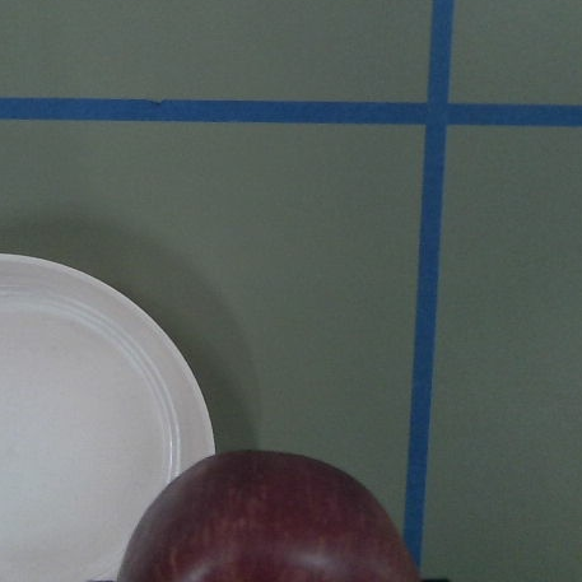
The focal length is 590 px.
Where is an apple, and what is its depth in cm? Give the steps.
Pixel: (246, 515)
Edges: (143, 516), (389, 516)
Span in the image = 389 - 143 = 246 px
True span ~ 7.6 cm
Depth = focal length * true span / span in the image = 590 * 7.6 / 246 = 18.2 cm
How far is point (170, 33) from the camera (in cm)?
28.0
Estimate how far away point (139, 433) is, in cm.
29.5
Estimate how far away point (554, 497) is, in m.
0.310
